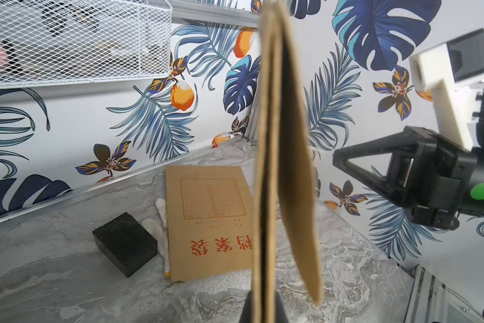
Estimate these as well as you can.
**I'd like the real length of the small black box at (123,238), please.**
10.8 centimetres

